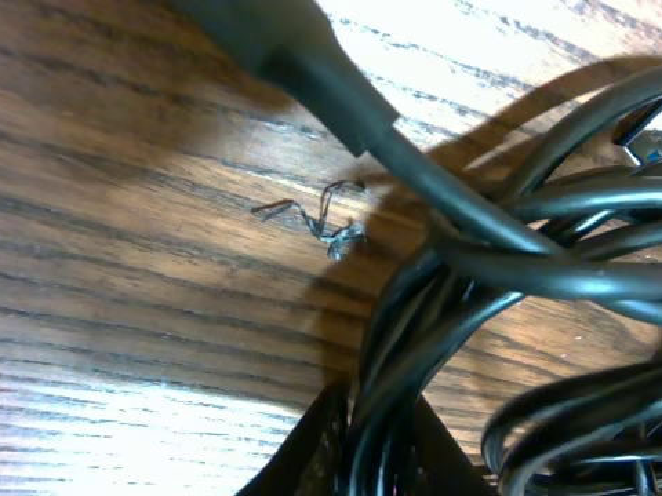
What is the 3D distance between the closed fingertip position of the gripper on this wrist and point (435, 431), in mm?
28

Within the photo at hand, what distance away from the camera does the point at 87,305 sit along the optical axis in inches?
2.90

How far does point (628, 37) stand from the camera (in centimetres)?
7.2

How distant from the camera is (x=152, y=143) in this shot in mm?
64

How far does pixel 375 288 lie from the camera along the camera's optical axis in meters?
0.084

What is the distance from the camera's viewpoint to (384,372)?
0.265ft

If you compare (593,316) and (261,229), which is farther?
(593,316)

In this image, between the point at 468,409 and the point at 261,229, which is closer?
the point at 261,229

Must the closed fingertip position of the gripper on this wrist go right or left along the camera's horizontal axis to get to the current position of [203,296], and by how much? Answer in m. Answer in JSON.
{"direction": "left", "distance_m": 0.029}

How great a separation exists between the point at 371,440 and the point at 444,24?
71 millimetres

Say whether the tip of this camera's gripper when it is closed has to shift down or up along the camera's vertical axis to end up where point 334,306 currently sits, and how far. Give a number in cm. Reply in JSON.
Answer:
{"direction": "up", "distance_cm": 2.3}

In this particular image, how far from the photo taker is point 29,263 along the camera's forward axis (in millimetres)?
69

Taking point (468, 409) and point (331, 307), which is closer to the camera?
point (331, 307)

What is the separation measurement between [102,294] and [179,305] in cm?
1.1

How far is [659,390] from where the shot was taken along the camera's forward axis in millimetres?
71

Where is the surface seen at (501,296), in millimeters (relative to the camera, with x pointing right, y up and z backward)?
(28, -8, -72)

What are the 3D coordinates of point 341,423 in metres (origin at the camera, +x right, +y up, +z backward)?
(0.002, -0.034, -0.087)

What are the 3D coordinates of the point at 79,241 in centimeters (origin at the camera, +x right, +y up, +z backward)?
(-3.7, 0.1, -6.9)

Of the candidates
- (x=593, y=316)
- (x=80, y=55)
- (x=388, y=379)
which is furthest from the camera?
(x=593, y=316)

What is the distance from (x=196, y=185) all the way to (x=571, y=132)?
2.40 inches

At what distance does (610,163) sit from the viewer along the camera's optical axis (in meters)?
0.080

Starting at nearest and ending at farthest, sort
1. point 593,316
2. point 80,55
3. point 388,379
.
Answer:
point 80,55 → point 388,379 → point 593,316

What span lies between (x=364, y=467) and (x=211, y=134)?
0.212 feet

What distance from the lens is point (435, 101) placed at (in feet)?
0.230

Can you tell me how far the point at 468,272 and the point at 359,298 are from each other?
0.026 metres

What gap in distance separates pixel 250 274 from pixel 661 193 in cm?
6.6

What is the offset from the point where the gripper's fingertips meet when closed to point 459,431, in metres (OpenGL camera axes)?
(0.025, -0.013, -0.017)
